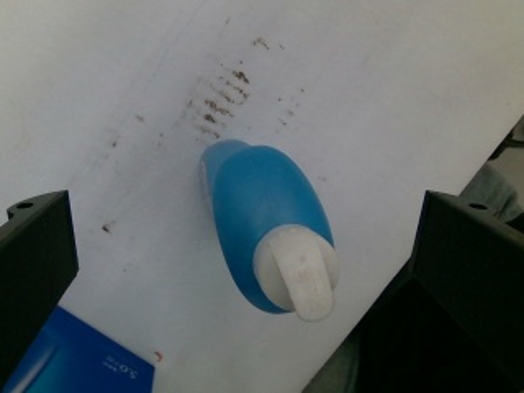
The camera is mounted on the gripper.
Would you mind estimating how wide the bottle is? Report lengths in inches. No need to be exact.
2
